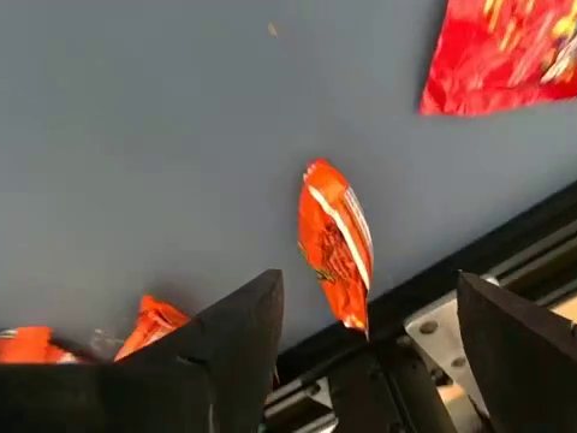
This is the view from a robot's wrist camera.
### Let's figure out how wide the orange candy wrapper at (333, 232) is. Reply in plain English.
The width of the orange candy wrapper at (333, 232) is 2.7 centimeters.

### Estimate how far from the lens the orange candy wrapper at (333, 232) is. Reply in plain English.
Seen from the camera, the orange candy wrapper at (333, 232) lies at a depth of 14.2 centimeters.

